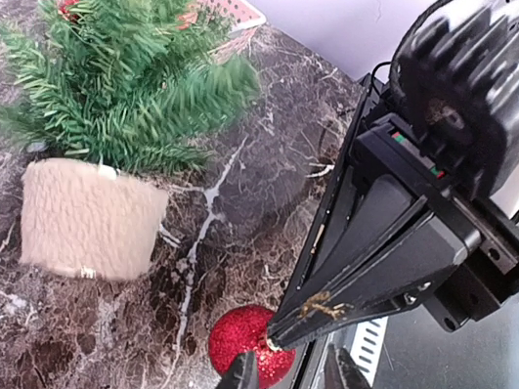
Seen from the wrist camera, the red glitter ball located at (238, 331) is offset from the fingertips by 2.4 centimetres to the left.
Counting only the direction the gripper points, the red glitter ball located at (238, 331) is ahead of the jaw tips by 4.5 centimetres.
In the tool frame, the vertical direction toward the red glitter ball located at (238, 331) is down.
